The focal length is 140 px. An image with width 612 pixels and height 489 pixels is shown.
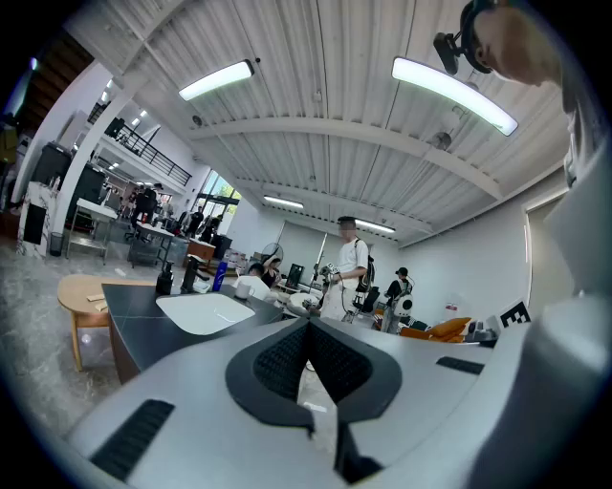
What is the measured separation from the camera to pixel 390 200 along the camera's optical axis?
8.830ft

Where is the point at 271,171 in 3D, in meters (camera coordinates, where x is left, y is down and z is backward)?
(0.831, -1.746, -3.107)

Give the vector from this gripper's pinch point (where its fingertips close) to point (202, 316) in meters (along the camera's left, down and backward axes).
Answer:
(0.425, 0.230, -0.360)

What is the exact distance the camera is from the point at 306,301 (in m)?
2.149

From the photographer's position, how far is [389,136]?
1.326 m

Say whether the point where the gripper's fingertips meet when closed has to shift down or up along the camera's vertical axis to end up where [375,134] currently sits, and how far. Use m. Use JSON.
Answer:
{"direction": "up", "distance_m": 1.375}

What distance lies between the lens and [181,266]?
9.178ft

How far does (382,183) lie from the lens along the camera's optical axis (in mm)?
2339

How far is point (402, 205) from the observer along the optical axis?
2.708 metres

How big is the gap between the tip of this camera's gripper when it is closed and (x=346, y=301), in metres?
1.501

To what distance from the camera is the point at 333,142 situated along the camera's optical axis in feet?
6.043

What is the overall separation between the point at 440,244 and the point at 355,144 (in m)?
3.089

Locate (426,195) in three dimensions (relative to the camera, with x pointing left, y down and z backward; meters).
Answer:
(-2.150, -0.910, -2.072)

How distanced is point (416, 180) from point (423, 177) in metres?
0.145

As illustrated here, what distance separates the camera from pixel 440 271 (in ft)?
8.266

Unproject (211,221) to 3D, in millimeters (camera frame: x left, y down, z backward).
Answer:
(2889, -760, -3917)

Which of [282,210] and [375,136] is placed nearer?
[375,136]

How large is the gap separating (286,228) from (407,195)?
3.888 m

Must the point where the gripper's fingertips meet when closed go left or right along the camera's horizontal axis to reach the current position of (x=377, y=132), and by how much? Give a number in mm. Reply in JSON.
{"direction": "right", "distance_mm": 827}

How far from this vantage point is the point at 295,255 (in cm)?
507.7

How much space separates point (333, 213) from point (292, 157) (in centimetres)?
228.7

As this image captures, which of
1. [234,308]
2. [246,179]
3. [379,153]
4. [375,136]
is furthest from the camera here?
[246,179]

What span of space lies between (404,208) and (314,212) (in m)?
2.772

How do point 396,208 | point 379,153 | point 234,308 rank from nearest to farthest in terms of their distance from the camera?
point 234,308
point 379,153
point 396,208

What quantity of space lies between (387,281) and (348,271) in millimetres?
3834

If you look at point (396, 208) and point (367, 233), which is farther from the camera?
point (367, 233)

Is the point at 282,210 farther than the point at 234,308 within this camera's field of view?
Yes
